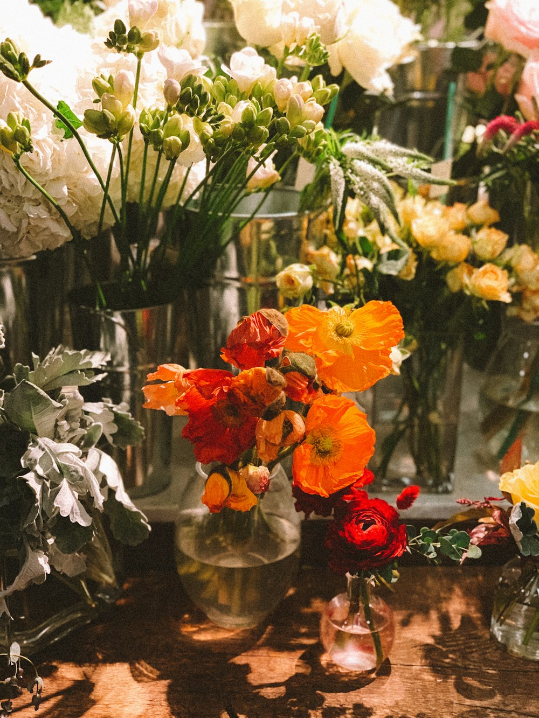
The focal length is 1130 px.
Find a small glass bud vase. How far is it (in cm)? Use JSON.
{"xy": [357, 627], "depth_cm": 123.7}
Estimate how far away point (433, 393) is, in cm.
146.5
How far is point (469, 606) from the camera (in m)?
1.349
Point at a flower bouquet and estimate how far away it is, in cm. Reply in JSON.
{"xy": [262, 439], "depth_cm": 105.1}
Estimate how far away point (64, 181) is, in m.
1.182
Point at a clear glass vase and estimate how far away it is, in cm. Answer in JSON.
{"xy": [239, 553], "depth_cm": 122.6}
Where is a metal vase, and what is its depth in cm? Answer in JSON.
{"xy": [130, 375], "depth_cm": 132.7}
